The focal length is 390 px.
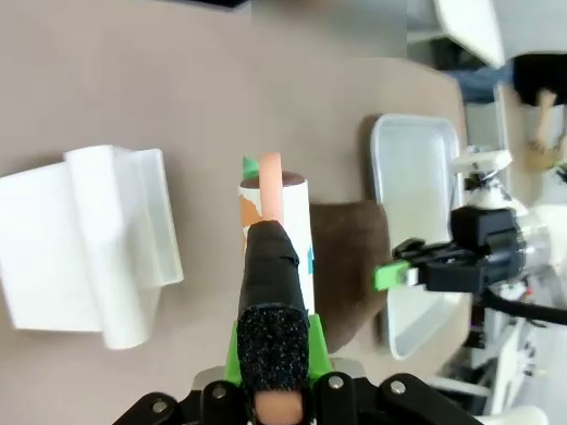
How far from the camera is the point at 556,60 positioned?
177.2 cm

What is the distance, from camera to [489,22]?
1.177m

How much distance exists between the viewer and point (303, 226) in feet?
0.754

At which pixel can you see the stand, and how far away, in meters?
(84, 242), 0.183 meters

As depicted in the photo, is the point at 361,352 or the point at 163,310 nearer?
the point at 163,310

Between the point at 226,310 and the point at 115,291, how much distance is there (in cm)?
17.8

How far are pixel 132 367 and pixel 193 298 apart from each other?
0.080 meters

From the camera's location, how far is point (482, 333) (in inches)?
68.99

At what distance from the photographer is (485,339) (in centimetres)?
173.4

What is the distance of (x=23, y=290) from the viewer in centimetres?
21.2

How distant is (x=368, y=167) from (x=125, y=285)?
15.69 inches

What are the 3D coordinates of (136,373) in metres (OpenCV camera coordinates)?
(-0.120, 0.130, 0.286)

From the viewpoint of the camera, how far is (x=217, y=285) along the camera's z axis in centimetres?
34.6

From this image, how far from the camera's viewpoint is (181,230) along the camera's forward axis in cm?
32.0

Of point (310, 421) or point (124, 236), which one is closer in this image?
point (310, 421)

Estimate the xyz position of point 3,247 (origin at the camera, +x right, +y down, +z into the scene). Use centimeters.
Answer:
(-18.1, 2.0, 20.9)

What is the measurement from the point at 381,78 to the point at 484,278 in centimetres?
34.1

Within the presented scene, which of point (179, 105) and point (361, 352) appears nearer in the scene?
point (179, 105)
